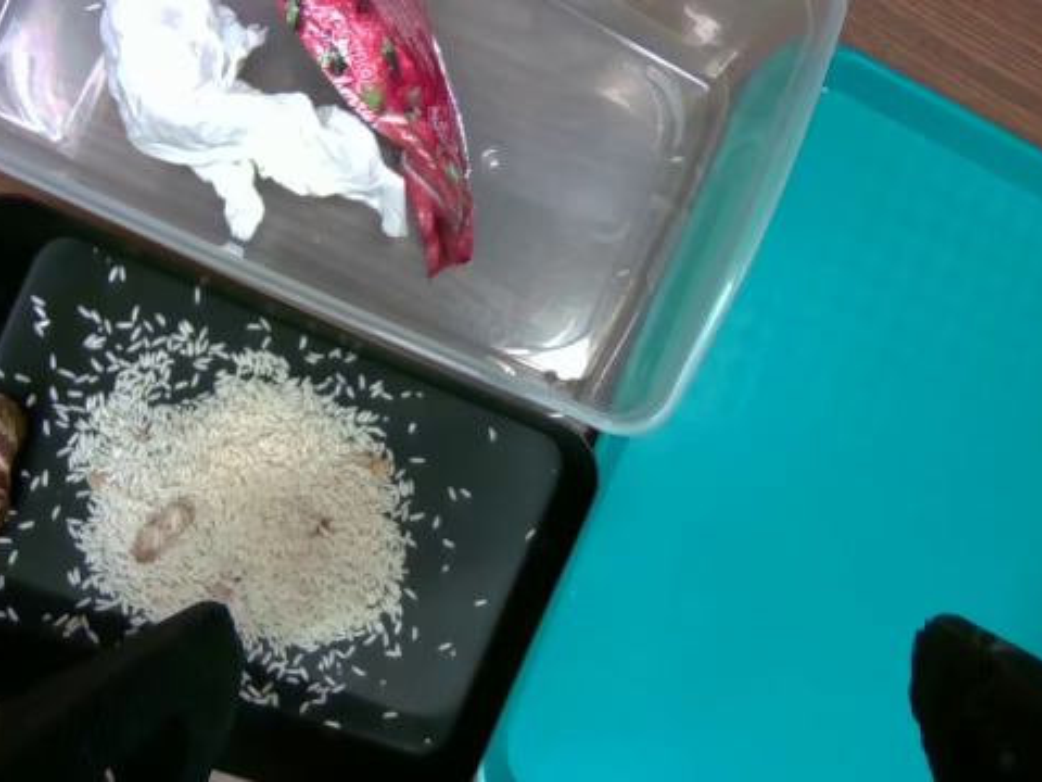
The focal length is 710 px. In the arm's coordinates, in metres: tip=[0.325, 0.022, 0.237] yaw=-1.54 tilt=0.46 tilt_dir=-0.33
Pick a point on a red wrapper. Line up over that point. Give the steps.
Red wrapper: at (367, 35)
Spot straight below the gripper: (491, 448)
Offset right in the image ≈ -0.054 m
Offset up in the image ≈ 0.171 m
Image right, in the arm's axes = (cos(yaw), sin(yaw)) = (cos(-1.54), sin(-1.54)) = (0.031, -1.000)
Image up, in the arm's axes = (-sin(yaw), cos(yaw)) = (1.000, 0.031)
Move = offset right × image right + offset up × image up = -0.054 × (0.031, -1.000) + 0.171 × (1.000, 0.031) = (0.169, 0.059) m
New position = tip + move = (0.325, 0.022) + (0.169, 0.059) = (0.494, 0.081) m
Distance to move = √(0.169² + 0.059²) = 0.179 m
Lined up to begin with (within 0.02 m)? 0.179 ≥ 0.02, so no
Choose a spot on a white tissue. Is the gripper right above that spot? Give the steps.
White tissue: at (222, 129)
Spot straight below the gripper: (491, 448)
Offset right in the image ≈ -0.107 m
Offset up in the image ≈ 0.128 m
Image right, in the arm's axes = (cos(yaw), sin(yaw)) = (cos(-1.54), sin(-1.54)) = (0.031, -1.000)
Image up, in the arm's axes = (-sin(yaw), cos(yaw)) = (1.000, 0.031)
Move = offset right × image right + offset up × image up = -0.107 × (0.031, -1.000) + 0.128 × (1.000, 0.031) = (0.125, 0.111) m
New position = tip + move = (0.325, 0.022) + (0.125, 0.111) = (0.450, 0.133) m
Distance to move = √(0.125² + 0.111²) = 0.167 m
Lined up (within 0.02 m)? 0.167 ≥ 0.02, so no
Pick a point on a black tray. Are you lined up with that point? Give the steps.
Black tray: at (16, 253)
Spot straight below the gripper: (491, 448)
Offset right in the image ≈ -0.200 m
Offset up in the image ≈ 0.083 m
Image right, in the arm's axes = (cos(yaw), sin(yaw)) = (cos(-1.54), sin(-1.54)) = (0.031, -1.000)
Image up, in the arm's axes = (-sin(yaw), cos(yaw)) = (1.000, 0.031)
Move = offset right × image right + offset up × image up = -0.200 × (0.031, -1.000) + 0.083 × (1.000, 0.031) = (0.077, 0.203) m
New position = tip + move = (0.325, 0.022) + (0.077, 0.203) = (0.402, 0.225) m
Distance to move = √(0.077² + 0.203²) = 0.217 m
Lined up (within 0.02 m)? 0.217 ≥ 0.02, so no
